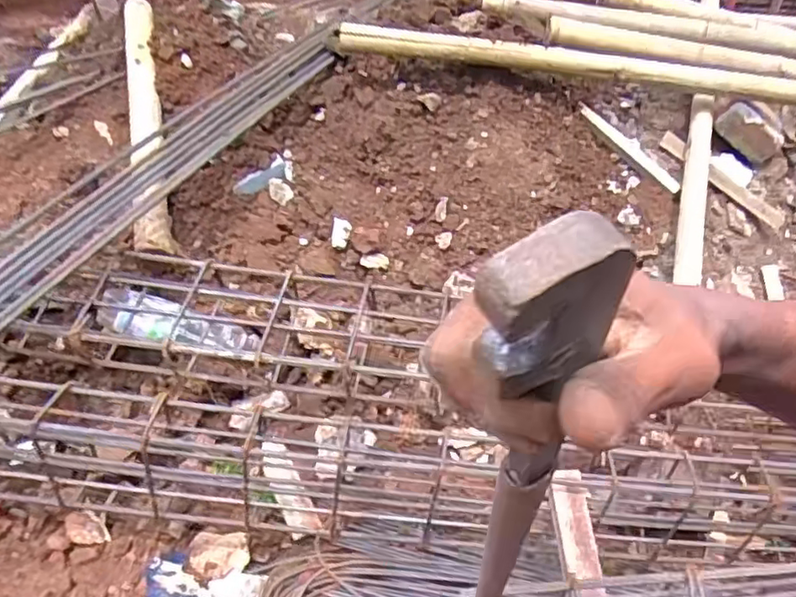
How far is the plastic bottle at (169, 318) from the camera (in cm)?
133.4
